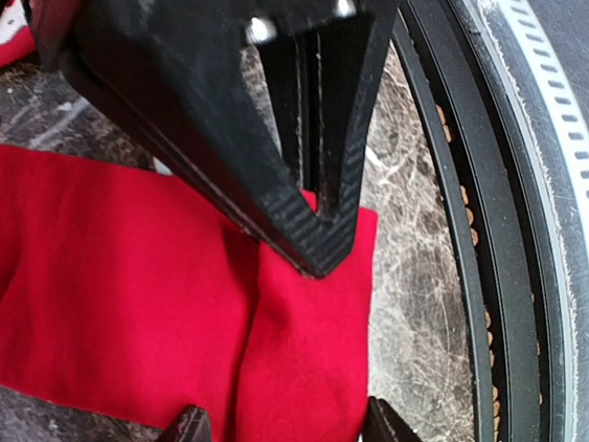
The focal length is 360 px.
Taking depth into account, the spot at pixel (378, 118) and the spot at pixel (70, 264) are one hundred nineteen millimetres apart.
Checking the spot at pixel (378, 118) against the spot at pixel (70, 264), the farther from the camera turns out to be the spot at pixel (378, 118).
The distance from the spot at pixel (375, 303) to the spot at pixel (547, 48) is one hundred ninety-five millimetres.
